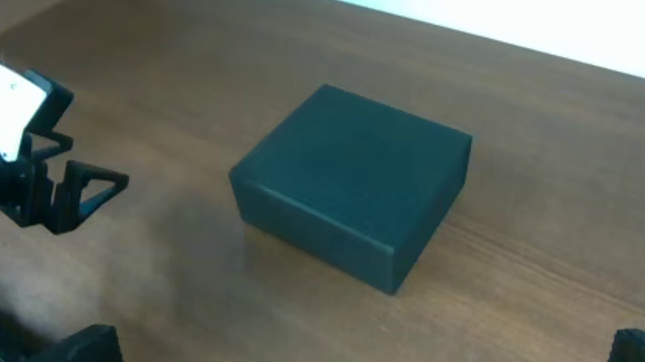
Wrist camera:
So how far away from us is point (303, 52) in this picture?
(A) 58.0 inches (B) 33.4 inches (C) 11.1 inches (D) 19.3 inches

B

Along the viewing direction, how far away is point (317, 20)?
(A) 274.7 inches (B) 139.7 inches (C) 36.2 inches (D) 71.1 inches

C

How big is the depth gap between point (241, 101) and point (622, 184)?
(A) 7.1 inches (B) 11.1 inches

A

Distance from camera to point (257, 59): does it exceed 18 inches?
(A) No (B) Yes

B

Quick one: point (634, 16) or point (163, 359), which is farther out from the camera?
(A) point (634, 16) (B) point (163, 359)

A

